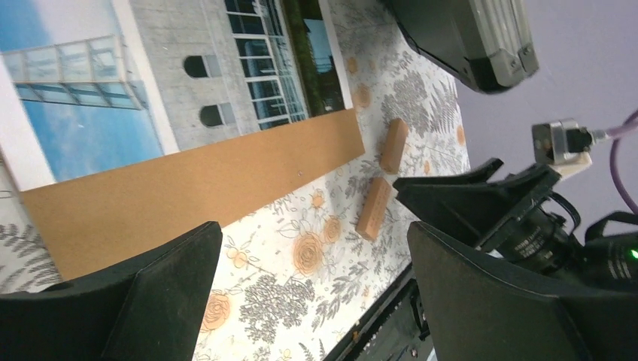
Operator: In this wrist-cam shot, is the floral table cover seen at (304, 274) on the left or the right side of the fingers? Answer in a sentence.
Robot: To bring the tool in line with the floral table cover seen at (304, 274), nudge it left.
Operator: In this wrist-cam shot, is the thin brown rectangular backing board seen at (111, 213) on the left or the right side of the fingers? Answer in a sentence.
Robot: To bring the tool in line with the thin brown rectangular backing board seen at (111, 213), nudge it left.
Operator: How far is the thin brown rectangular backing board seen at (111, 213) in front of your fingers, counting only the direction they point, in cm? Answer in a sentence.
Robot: Depth-wise, along the approach, the thin brown rectangular backing board seen at (111, 213) lies in front of the fingers by 2.9 cm.
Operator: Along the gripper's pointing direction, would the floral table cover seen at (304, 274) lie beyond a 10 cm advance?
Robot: No.
